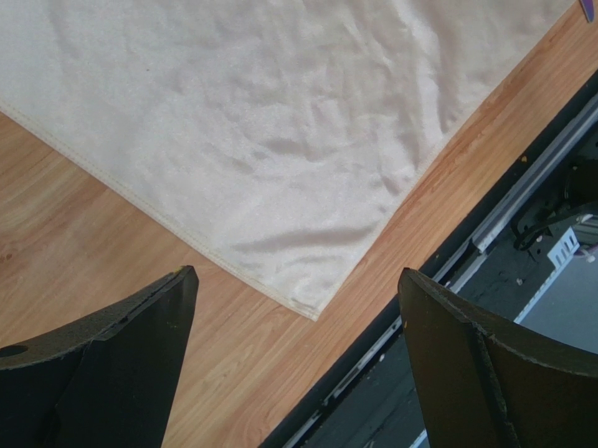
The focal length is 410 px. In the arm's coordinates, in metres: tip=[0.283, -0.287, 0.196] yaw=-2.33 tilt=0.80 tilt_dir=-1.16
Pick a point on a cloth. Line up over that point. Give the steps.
Cloth: at (264, 114)
Where the gripper would land: (210, 216)
Error right in the image ≈ 0.044 m
Error up in the image ≈ 0.082 m
Image right, in the arm's axes = (cos(yaw), sin(yaw)) = (cos(-2.33), sin(-2.33)) = (-0.688, -0.725)
Image up, in the arm's axes = (-sin(yaw), cos(yaw)) = (0.725, -0.688)
Move = error right * image right + error up * image up = 0.044 * (-0.688, -0.725) + 0.082 * (0.725, -0.688) = (0.029, -0.088) m
Target = tip + move = (0.283, -0.287) + (0.029, -0.088) = (0.312, -0.375) m
Length of the move = sqrt(0.029^2 + (-0.088)^2) = 0.093 m
Already lined up (within 0.02 m)? 0.093 >= 0.02, so no
